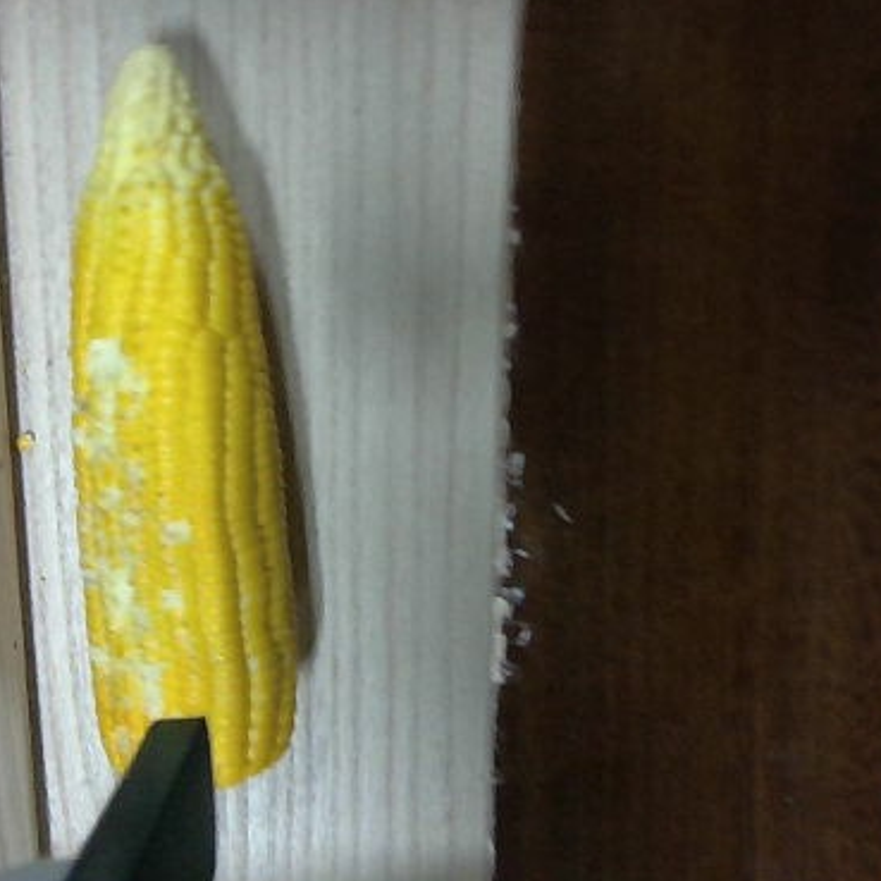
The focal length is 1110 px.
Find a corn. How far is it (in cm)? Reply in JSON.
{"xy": [175, 430], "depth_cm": 25.7}
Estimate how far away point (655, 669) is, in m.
0.223
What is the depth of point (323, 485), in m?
0.304
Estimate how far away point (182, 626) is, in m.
0.265
